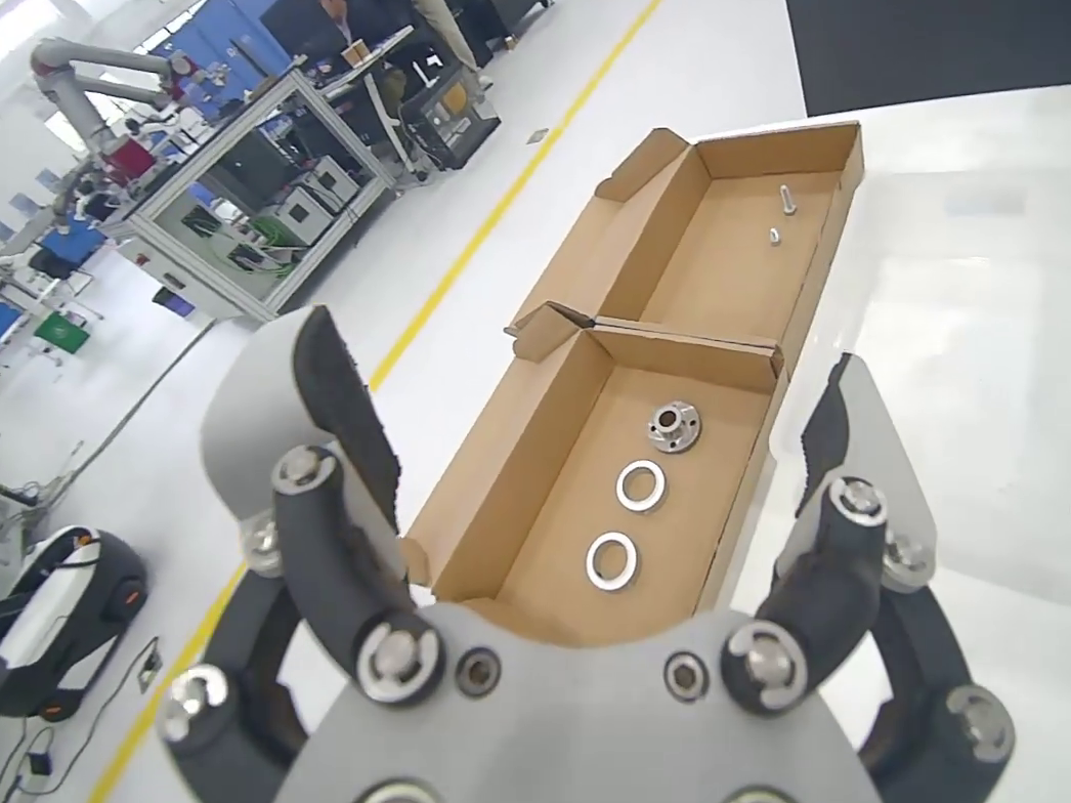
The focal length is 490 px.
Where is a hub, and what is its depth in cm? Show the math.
Pixel: (672, 426)
Opposite edges: (647, 427), (700, 427)
Apparent size = 700 − 647 = 53 px
Actual size ≈ 5.3 cm
Depth = focal length × actual size ÷ apparent size = 490 × 5.3 ÷ 53 = 49.0 cm
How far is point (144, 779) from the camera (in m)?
1.401
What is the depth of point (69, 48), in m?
2.216
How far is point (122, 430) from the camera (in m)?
3.202
